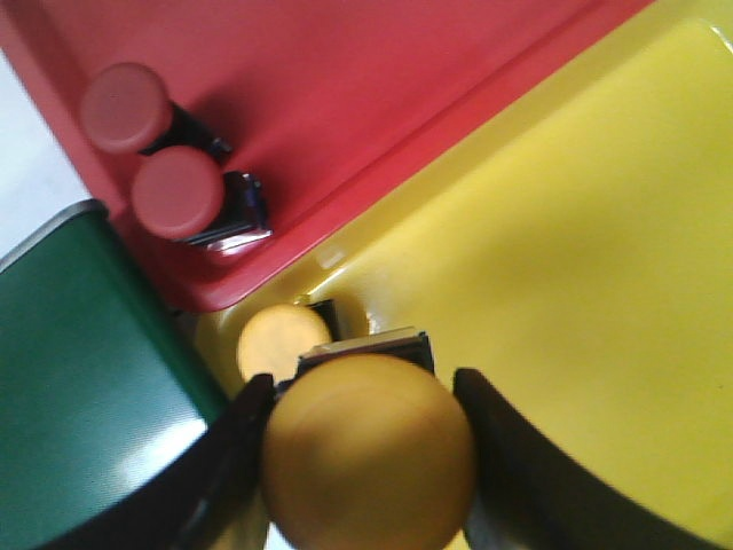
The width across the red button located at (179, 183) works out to 3.9 centimeters.
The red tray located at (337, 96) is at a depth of 30.4 centimeters.
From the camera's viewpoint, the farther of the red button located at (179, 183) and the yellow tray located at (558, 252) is the yellow tray.
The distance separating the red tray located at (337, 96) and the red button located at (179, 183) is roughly 11.2 centimeters.
